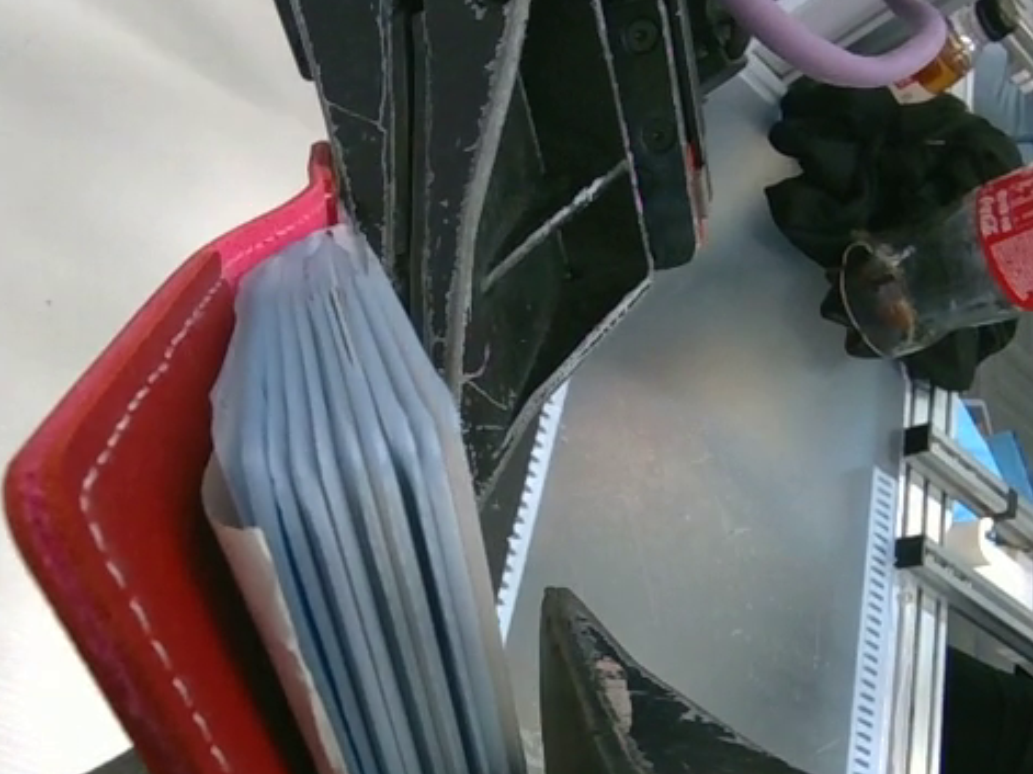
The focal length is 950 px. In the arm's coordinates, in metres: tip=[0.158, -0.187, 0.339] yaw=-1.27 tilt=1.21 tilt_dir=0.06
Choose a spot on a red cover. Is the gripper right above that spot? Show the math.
Red cover: at (112, 606)
Where the gripper would land: (52, 697)
Offset right in the picture ≈ -0.065 m, ignoring height (the point only appears right of the landing spot because of the viewpoint)
Offset up in the picture ≈ -0.011 m, ignoring height (the point only appears above the landing spot because of the viewpoint)
Picture right, in the arm's axes = (cos(yaw), sin(yaw)) = (cos(-1.27), sin(-1.27)) = (0.296, -0.955)
Picture up, in the arm's axes = (-sin(yaw), cos(yaw)) = (0.955, 0.296)
Move = offset right * picture right + offset up * picture up = -0.065 * (0.296, -0.955) + (-0.011) * (0.955, 0.296) = (-0.030, 0.059) m
Target = tip + move = (0.158, -0.187) + (-0.030, 0.059) = (0.128, -0.128) m
Distance to move = sqrt((-0.030)^2 + 0.059^2) = 0.066 m
Lined up (within 0.02 m)? 0.066 >= 0.02, so no
